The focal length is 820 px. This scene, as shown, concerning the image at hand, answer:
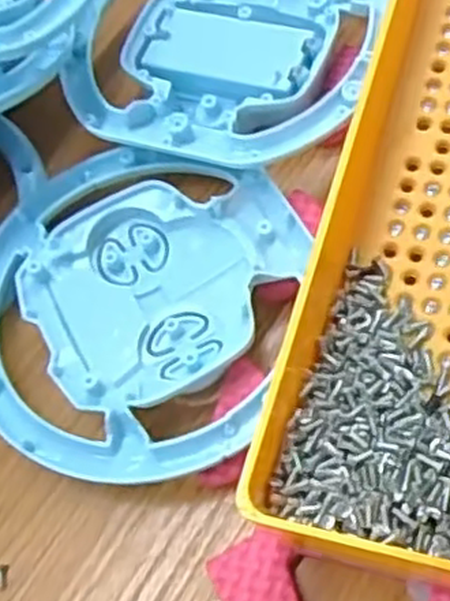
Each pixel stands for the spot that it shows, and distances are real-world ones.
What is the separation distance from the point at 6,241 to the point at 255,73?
0.092 metres

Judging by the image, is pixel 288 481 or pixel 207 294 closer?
pixel 288 481

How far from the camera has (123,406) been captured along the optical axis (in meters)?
0.212

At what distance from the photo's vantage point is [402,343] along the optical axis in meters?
0.200

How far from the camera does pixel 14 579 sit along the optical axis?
0.707 ft

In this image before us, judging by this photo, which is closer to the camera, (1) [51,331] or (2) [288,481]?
(2) [288,481]

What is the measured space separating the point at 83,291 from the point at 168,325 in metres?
0.027

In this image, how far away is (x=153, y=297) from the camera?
9.32 inches

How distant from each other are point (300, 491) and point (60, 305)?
0.094m

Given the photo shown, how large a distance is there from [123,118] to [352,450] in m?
0.130

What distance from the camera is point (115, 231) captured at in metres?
0.250

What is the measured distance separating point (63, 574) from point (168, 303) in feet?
0.256

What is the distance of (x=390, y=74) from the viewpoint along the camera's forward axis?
0.235 m

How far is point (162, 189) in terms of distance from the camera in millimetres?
244

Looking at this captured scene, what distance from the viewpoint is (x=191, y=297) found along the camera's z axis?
9.20 inches

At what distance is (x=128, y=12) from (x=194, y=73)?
0.175ft

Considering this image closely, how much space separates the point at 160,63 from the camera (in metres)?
0.268

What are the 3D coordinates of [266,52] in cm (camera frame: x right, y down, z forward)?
(1.3, -7.7, 26.0)

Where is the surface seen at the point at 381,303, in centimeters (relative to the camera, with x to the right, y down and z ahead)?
(4.0, 0.1, 20.8)

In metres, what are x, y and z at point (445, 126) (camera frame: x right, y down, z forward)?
(0.063, -0.049, 0.231)
